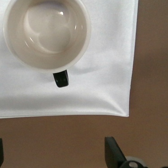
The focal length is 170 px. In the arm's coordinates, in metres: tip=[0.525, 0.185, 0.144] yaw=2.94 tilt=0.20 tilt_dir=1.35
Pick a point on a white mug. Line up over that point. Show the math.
White mug: pixel (47, 27)
Going straight down, the gripper lands at: (58, 87)
Gap right in the image ≈ -0.015 m
Gap up in the image ≈ 0.098 m
Image right, in the arm's axes = (cos(yaw), sin(yaw)) = (cos(2.94), sin(2.94)) = (-0.980, 0.200)
Image up, in the arm's axes = (-sin(yaw), cos(yaw)) = (-0.200, -0.980)
Move = gap right × image right + gap up × image up = -0.015 × (-0.980, 0.200) + 0.098 × (-0.200, -0.980) = (-0.005, -0.099) m
Goal = tip + move = (0.525, 0.185) + (-0.005, -0.099) = (0.520, 0.086) m
Length of the move = √((-0.005)² + (-0.099)²) = 0.099 m
Lined up before the move (within 0.02 m)? 0.099 ≥ 0.02, so no
